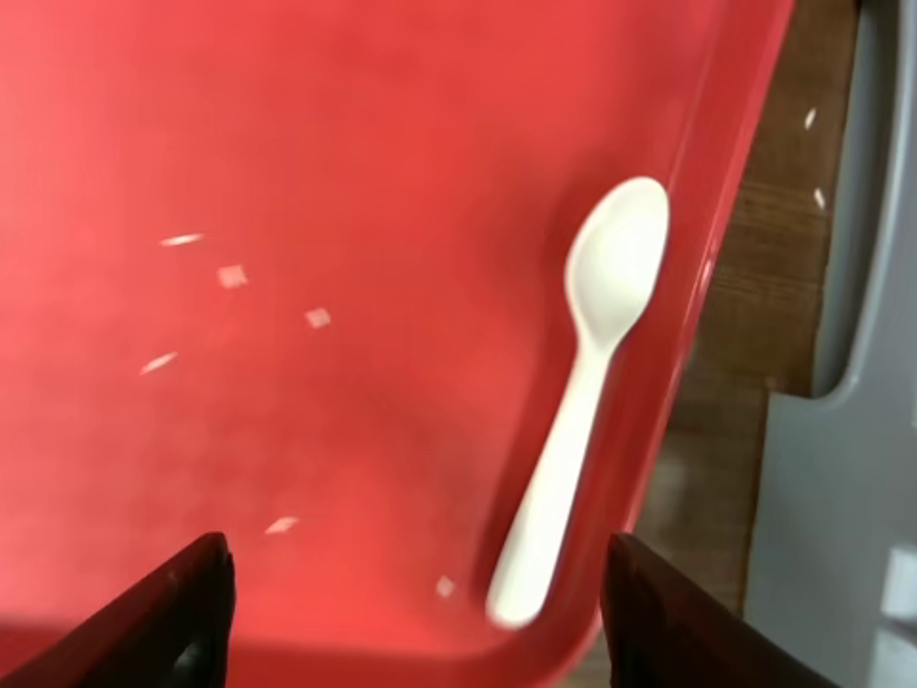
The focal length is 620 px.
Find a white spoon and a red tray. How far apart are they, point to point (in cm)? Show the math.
White spoon: at (616, 257), depth ≈ 20.3 cm
Red tray: at (381, 144), depth ≈ 18.8 cm
Gap across the image ≈ 8.2 cm
Depth gap = 20.3 - 18.8 = 1.5 cm
Total distance = √(gap across the image² + depth gap²) = √(8.2² + 1.5²) = 8.3 cm
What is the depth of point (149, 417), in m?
0.185
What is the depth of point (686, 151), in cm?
21.1
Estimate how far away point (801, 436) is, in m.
0.227
